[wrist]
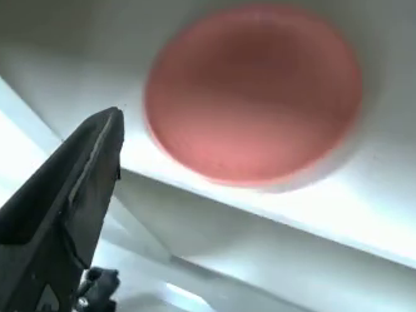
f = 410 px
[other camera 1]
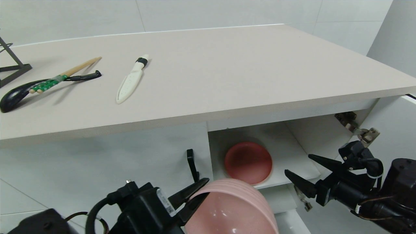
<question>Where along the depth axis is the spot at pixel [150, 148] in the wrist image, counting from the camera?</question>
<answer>13.0 inches.</answer>
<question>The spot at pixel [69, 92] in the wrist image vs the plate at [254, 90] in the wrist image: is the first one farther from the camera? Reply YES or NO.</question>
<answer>YES.</answer>
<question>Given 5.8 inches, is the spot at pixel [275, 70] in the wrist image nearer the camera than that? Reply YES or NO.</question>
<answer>NO.</answer>
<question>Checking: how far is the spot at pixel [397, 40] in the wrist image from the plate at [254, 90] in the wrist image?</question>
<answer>5.5 inches.</answer>
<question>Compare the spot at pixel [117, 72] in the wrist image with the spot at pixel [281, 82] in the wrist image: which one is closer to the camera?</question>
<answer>The spot at pixel [281, 82] in the wrist image.</answer>
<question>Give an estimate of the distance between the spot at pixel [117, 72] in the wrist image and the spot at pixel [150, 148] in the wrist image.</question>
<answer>4.0 inches.</answer>
